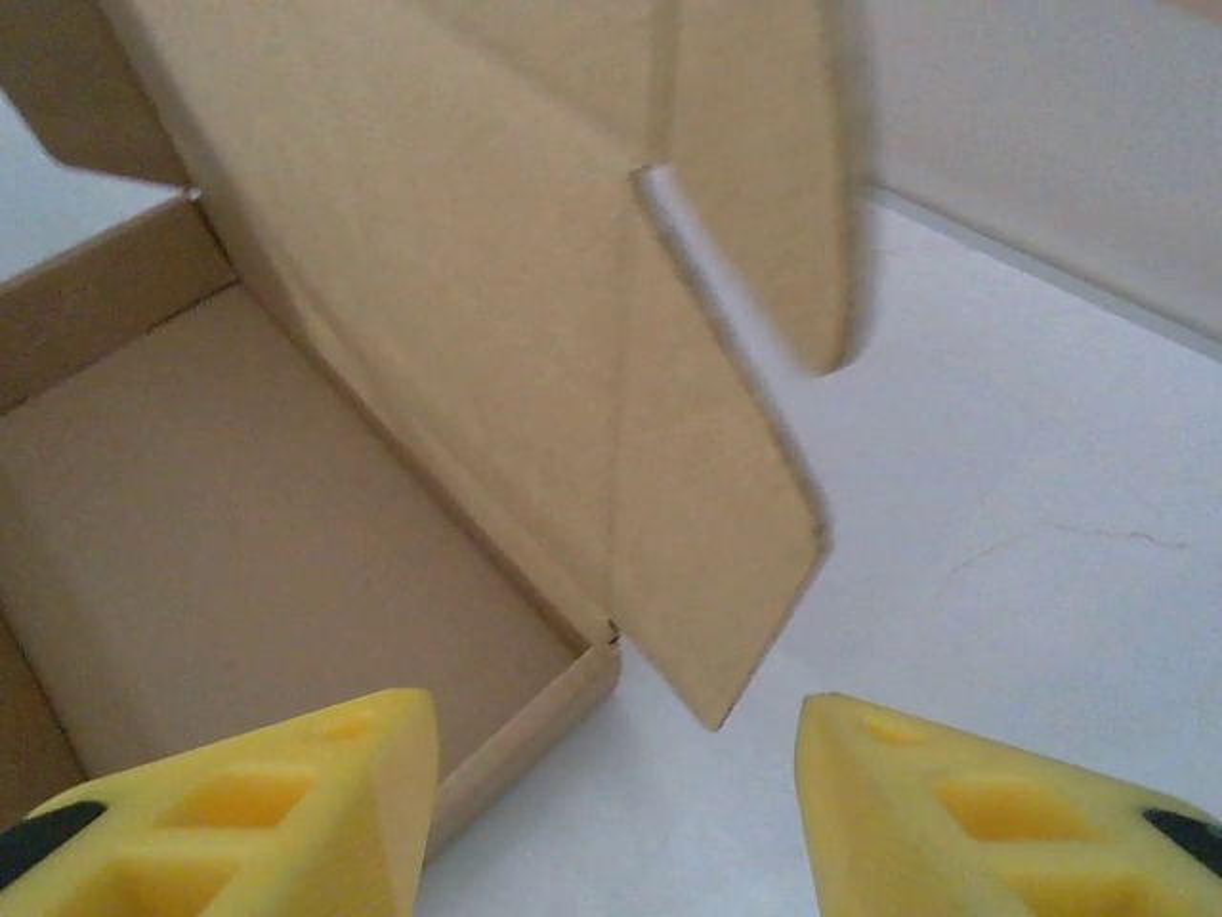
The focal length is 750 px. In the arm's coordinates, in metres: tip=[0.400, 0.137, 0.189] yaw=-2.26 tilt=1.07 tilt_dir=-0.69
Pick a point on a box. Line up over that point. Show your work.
Box: pixel (264, 543)
Spot straight below the gripper: (608, 873)
Error right in the picture ≈ -0.142 m
Error up in the picture ≈ 0.116 m
Picture right, in the arm's axes = (cos(yaw), sin(yaw)) = (cos(-2.26), sin(-2.26)) = (-0.636, -0.772)
Picture up, in the arm's axes = (-sin(yaw), cos(yaw)) = (0.772, -0.636)
Move = error right × picture right + error up × picture up = -0.142 × (-0.636, -0.772) + 0.116 × (0.772, -0.636) = (0.180, 0.036) m
New position = tip + move = (0.400, 0.137) + (0.180, 0.036) = (0.580, 0.173) m
Length of the move = √(0.180² + 0.036²) = 0.184 m
Lined up already (within 0.02 m)? 0.184 ≥ 0.02, so no
